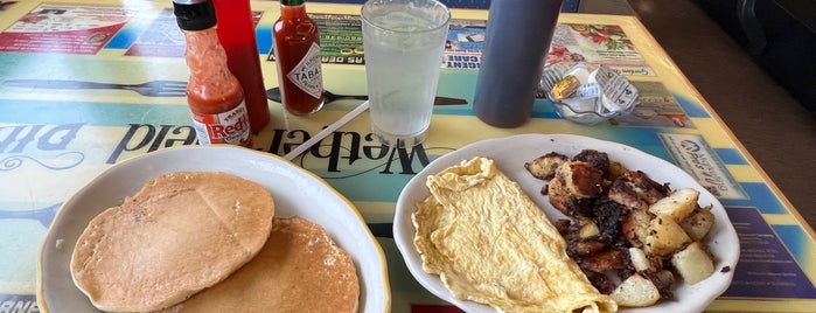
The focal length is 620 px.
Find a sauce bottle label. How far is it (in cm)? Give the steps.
Location: (223, 126)
Endpoints: (195, 130), (249, 124)
Size in pixels = √((249 − 195)² + (130 − 124)²) = 54 px
Actual size ≈ 4.7 cm
Distance = focal length × actual size / size in pixels = 620 × 4.7 / 54 = 54.0 cm
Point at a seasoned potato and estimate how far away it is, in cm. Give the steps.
Location: (635, 292)
Endpoints: (609, 294), (658, 291)
Size in pixels = √((658 − 609)² + (294 − 291)²) = 49 px
Actual size ≈ 3.5 cm
Distance = focal length × actual size / size in pixels = 620 × 3.5 / 49 = 44.3 cm
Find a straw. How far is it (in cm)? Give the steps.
Location: (327, 131)
Endpoints: (286, 159), (368, 103)
Size in pixels = √((368 − 286)² + (159 − 103)²) = 99 px
Actual size ≈ 10.0 cm
Distance = focal length × actual size / size in pixels = 620 × 10.0 / 99 = 62.6 cm
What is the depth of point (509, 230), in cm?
50.6
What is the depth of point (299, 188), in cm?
51.8
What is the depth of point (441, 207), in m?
0.510
